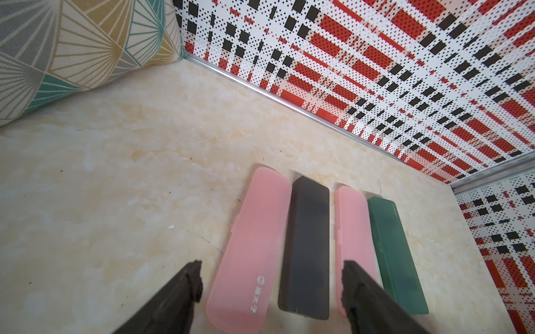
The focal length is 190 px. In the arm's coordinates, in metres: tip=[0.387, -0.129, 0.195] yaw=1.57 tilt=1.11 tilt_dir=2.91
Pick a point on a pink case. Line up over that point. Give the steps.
Pink case: at (240, 294)
Spot straight below the gripper: (208, 288)
Gap right in the image ≈ 0.041 m
Gap up in the image ≈ -0.005 m
Image right, in the arm's axes = (cos(yaw), sin(yaw)) = (cos(1.57), sin(1.57)) = (0.001, 1.000)
Image up, in the arm's axes = (-sin(yaw), cos(yaw)) = (-1.000, 0.001)
Move = gap right * image right + gap up * image up = 0.041 * (0.001, 1.000) + (-0.005) * (-1.000, 0.001) = (0.005, 0.041) m
Target = tip + move = (0.387, -0.129) + (0.005, 0.041) = (0.392, -0.088) m
Distance to move = sqrt(0.005^2 + 0.041^2) = 0.041 m
Lined up to begin with (within 0.02 m)? 0.041 >= 0.02, so no
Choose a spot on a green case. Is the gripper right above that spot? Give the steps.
Green case: at (402, 285)
Spot straight below the gripper: (208, 288)
Gap right in the image ≈ 0.328 m
Gap up in the image ≈ 0.007 m
Image right, in the arm's axes = (cos(yaw), sin(yaw)) = (cos(1.57), sin(1.57)) = (0.001, 1.000)
Image up, in the arm's axes = (-sin(yaw), cos(yaw)) = (-1.000, 0.001)
Move = gap right * image right + gap up * image up = 0.328 * (0.001, 1.000) + 0.007 * (-1.000, 0.001) = (-0.007, 0.328) m
Target = tip + move = (0.387, -0.129) + (-0.007, 0.328) = (0.380, 0.199) m
Distance to move = sqrt((-0.007)^2 + 0.328^2) = 0.328 m
Lined up (within 0.02 m)? 0.328 >= 0.02, so no
